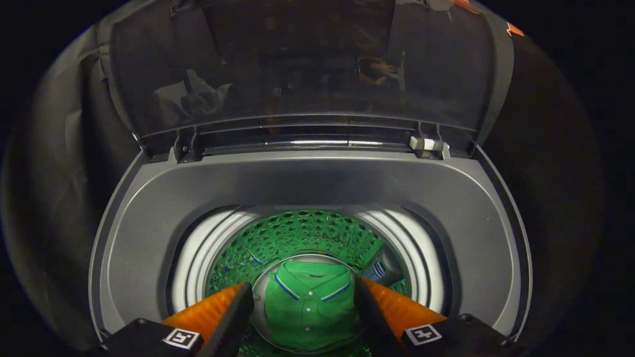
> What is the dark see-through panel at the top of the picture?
The washing machine's open lid.
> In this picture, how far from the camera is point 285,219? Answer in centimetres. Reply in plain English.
24.0 cm from the camera.
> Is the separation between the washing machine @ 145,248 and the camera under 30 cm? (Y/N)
Y.
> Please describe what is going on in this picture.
A gripper with orange and black fingers is reaching toward a top-loading washing machine with its dark lid open. Inside the green perforated drum there is a green collared garment, with a dark item beside it. The surroundings are dark, with black fabric at the left.
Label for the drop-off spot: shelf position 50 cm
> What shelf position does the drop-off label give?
The label gives a shelf position of 50 cm.
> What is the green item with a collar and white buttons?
A green shirt.
